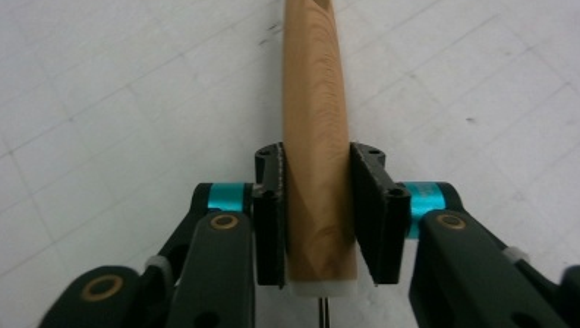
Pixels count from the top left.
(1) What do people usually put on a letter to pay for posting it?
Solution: A postage stamp
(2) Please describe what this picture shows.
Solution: A black two-fingered gripper with shiny teal parts is holding a long wooden object above a pale surface marked with faint lines.
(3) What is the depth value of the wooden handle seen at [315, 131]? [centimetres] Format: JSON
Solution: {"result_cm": 9.2}
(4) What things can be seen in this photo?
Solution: A wooden handle-like object, a black and teal gripper, and a pale surface with faint lines.
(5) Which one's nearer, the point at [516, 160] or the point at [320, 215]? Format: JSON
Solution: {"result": "point at [320, 215]"}
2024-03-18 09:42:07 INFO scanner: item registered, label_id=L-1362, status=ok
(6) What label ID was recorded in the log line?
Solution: L-1362
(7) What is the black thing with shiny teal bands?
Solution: A robot gripper
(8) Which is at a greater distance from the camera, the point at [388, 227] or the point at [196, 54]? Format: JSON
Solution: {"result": "point at [196, 54]"}
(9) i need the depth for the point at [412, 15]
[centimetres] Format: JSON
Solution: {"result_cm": 13.0}
